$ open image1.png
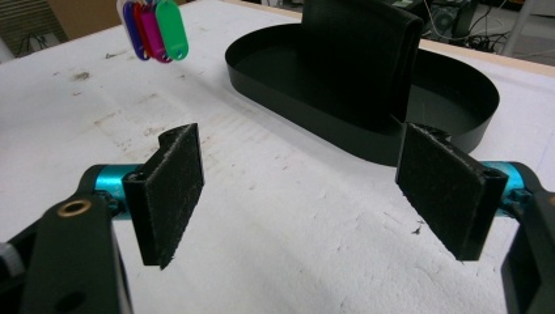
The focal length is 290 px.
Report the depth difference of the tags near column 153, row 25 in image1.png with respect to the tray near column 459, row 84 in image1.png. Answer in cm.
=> -5.7
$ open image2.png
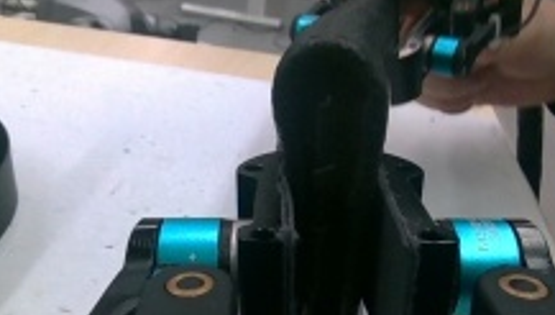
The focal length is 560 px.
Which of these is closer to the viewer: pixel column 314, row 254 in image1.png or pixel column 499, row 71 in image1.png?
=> pixel column 314, row 254 in image1.png
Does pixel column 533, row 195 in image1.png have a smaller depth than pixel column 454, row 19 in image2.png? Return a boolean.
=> true
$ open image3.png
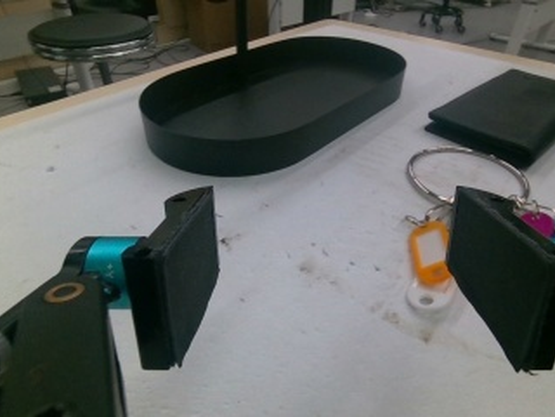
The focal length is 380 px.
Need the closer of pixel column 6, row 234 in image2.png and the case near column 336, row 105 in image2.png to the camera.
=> case near column 336, row 105 in image2.png
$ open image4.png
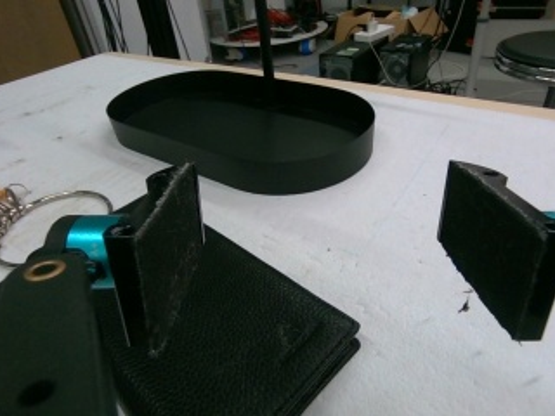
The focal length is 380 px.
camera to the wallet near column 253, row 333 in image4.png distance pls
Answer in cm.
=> 17.4
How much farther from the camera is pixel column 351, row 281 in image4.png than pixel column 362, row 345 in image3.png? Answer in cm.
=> 4.6
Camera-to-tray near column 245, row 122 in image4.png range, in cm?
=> 41.1
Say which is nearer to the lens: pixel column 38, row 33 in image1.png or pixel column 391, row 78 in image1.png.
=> pixel column 391, row 78 in image1.png
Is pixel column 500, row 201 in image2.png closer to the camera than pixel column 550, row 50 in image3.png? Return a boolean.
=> true
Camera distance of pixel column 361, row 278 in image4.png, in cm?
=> 21.7
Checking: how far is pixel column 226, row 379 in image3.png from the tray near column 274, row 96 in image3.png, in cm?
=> 30.1
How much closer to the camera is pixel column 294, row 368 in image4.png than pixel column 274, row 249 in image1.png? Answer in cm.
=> 2.4
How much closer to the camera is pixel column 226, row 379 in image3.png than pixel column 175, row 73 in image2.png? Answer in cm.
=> 28.7
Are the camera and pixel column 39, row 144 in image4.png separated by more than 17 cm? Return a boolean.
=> true
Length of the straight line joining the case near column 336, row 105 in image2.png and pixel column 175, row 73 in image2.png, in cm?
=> 37.4
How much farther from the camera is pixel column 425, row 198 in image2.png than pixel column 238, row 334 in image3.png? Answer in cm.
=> 14.5
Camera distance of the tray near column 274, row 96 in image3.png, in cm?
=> 39.3
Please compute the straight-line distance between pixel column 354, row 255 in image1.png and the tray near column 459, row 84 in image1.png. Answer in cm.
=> 22.1
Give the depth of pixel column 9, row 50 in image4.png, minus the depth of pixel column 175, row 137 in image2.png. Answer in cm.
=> 134.9
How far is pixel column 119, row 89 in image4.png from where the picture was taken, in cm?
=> 55.5
